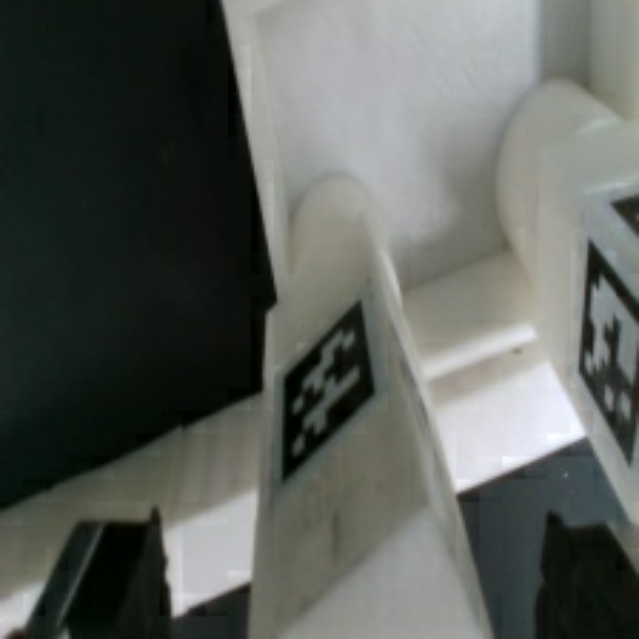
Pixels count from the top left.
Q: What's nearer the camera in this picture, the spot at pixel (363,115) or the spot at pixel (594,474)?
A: The spot at pixel (363,115).
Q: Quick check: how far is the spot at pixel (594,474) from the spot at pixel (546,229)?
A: 3.7 inches.
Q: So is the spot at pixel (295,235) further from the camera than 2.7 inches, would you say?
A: Yes.
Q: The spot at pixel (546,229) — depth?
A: 4.7 inches.
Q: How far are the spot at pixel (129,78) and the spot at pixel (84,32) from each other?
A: 0.5 inches.
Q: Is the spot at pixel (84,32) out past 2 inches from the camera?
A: Yes.
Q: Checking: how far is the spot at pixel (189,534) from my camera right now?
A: 5.4 inches.
